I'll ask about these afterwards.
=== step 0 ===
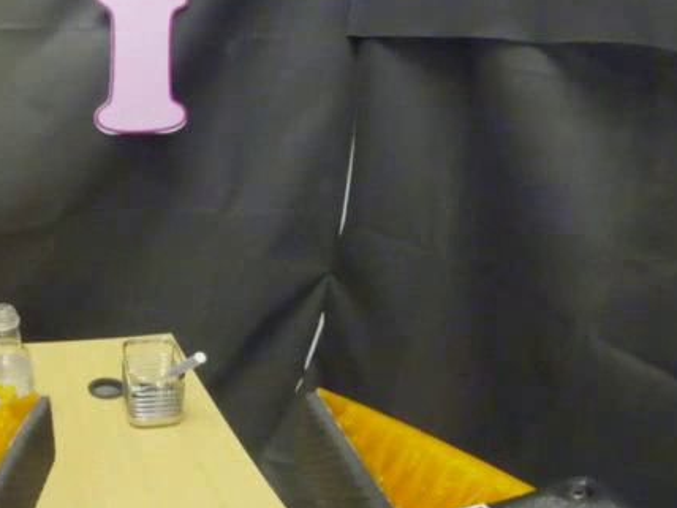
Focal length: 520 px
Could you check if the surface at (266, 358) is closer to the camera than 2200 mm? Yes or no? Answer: yes
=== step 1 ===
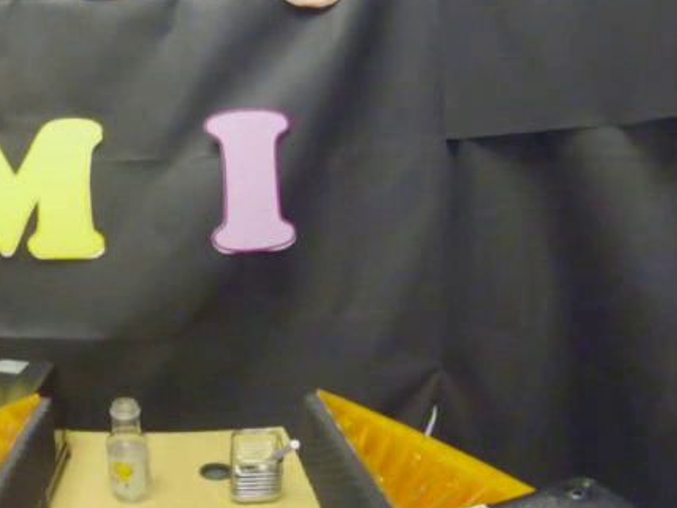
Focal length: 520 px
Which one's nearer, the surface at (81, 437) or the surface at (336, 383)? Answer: the surface at (81, 437)
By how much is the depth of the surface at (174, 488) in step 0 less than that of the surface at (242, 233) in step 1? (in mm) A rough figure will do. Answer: 462 mm
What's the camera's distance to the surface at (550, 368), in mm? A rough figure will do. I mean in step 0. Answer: 751 mm
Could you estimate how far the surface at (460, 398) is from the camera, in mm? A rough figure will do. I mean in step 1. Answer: 1070 mm
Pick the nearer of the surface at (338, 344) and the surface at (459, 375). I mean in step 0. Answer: the surface at (459, 375)
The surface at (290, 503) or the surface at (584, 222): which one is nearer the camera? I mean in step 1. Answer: the surface at (290, 503)
